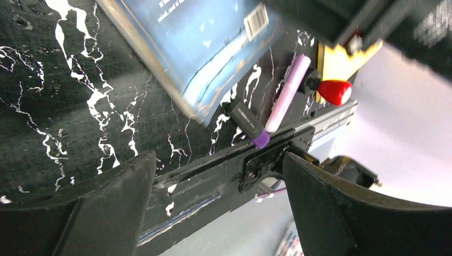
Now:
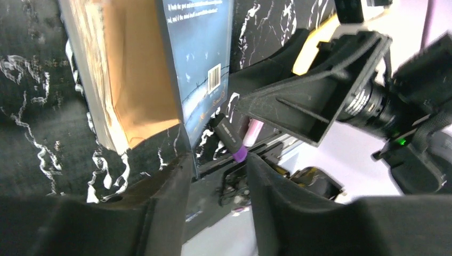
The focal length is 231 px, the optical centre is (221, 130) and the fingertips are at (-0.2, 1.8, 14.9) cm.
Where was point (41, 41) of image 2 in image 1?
[28, 30]
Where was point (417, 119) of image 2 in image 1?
out of view
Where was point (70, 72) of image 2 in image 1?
[64, 60]
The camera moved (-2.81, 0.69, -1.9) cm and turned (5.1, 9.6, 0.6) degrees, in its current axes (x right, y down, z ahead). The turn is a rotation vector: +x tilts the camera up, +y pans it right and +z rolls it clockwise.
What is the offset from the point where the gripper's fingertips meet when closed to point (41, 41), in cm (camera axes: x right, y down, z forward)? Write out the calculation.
In image 1: (28, 30)
Lens distortion: small
With the camera's turn undone = (28, 30) rotated by (-5.1, -9.6, -0.6) degrees = (-41, 41)
Parallax in x = -41 - 41 = -82 px
Pixels from centre = -41 - 221 = -262 px
Depth = (focal length · move right - pixels from centre · move ahead) / parallax = (231 · (-2.81) - (-262) · (-1.9)) / (-82) = (-649.11 - 497.8) / (-82) = -1146.91 / (-82) = 14.0 cm
Right of the camera ≈ -11.1 cm
Down from the camera ≈ -5.5 cm
Offset = (right, down, depth) - fingertips = (-11.1, -5.5, 14.0) - (-0.2, 1.8, 14.9) = (-10.9, -7.3, -0.9) cm
Is that point where the fingertips would close? no
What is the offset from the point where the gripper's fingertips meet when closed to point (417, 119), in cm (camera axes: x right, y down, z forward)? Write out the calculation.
In image 1: out of view, so can't triangulate
Depth by eye ≈ 24.2 cm
Right of the camera ≈ 20.8 cm
Down from the camera ≈ -1.1 cm
Offset = (right, down, depth) - fingertips = (20.8, -1.1, 24.2) - (-0.2, 1.8, 14.9) = (21.0, -2.9, 9.3) cm
Is that point where the fingertips would close? no
